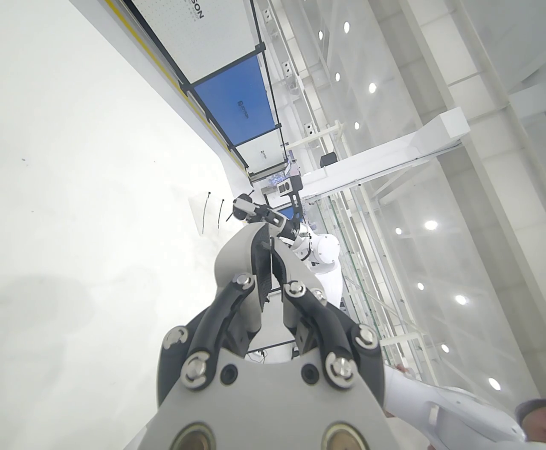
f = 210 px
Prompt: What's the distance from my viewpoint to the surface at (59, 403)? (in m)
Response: 0.14 m.

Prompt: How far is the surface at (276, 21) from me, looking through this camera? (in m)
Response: 4.35 m.

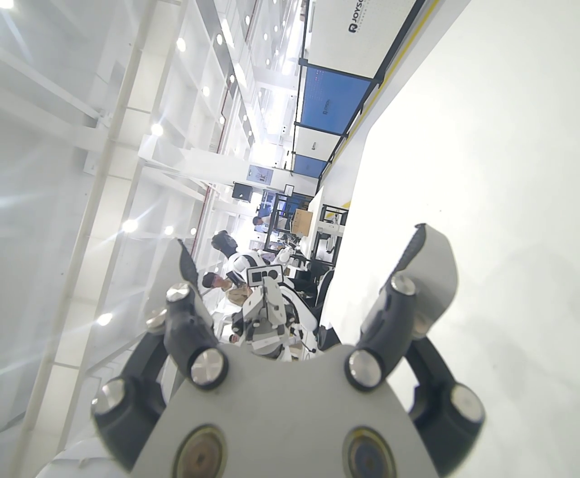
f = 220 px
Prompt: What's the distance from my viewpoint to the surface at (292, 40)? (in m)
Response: 4.43 m.

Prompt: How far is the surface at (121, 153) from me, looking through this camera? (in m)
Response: 2.75 m.

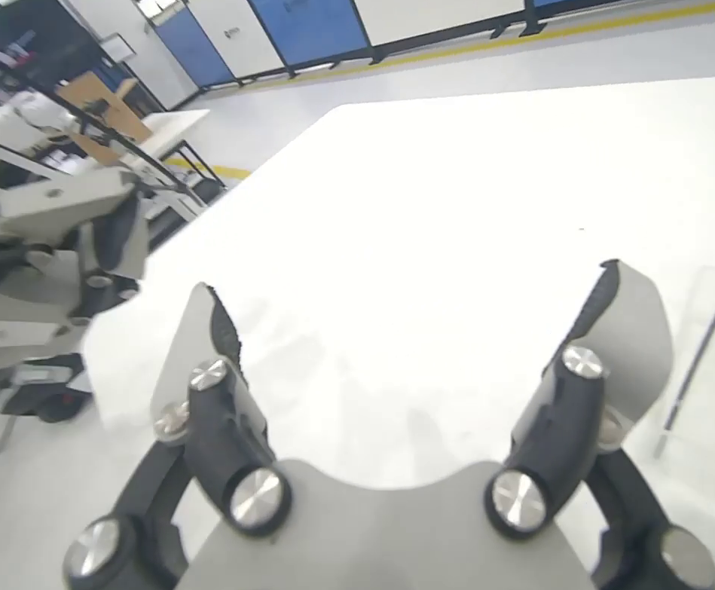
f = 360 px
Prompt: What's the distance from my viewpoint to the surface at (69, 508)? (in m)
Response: 1.34 m.

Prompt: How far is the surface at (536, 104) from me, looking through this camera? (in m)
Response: 0.36 m.

